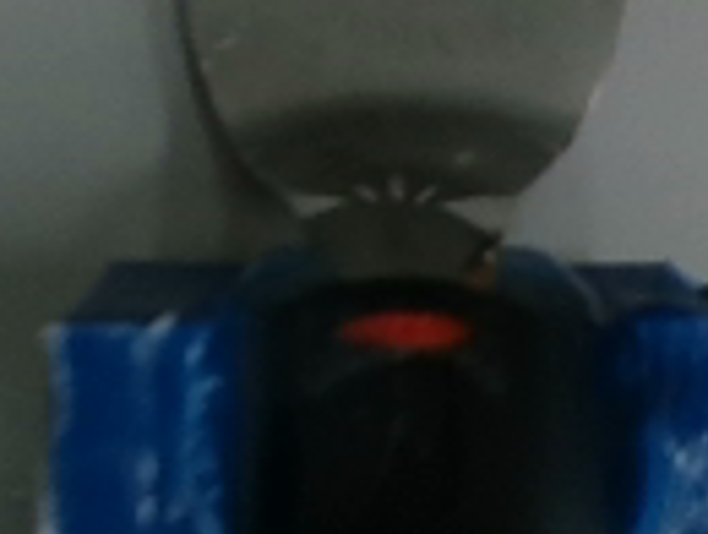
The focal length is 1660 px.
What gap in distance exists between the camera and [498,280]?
12.9 centimetres

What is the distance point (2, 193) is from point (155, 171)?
0.015 metres

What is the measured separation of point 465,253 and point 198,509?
3.7 centimetres

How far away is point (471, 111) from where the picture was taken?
0.156 m

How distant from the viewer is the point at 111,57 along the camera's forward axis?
0.163 m

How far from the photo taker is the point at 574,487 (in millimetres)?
112

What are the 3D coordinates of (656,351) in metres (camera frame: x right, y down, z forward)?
(0.019, 0.006, 0.110)

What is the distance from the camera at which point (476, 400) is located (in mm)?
116

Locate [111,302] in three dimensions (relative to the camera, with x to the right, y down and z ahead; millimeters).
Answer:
(-17, 3, 119)

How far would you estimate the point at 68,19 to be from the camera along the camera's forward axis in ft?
0.538

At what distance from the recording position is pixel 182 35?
16.4 centimetres

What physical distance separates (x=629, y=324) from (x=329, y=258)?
0.096 ft

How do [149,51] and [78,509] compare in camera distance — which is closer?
[78,509]

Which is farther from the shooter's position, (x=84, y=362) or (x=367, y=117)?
(x=367, y=117)

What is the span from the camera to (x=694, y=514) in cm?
10.9

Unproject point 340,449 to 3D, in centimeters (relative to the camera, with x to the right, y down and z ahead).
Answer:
(-0.1, 1.3, 11.4)

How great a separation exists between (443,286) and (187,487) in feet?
0.093

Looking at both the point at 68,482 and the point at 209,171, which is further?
the point at 209,171

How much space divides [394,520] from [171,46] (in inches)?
2.71

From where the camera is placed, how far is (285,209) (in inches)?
6.23
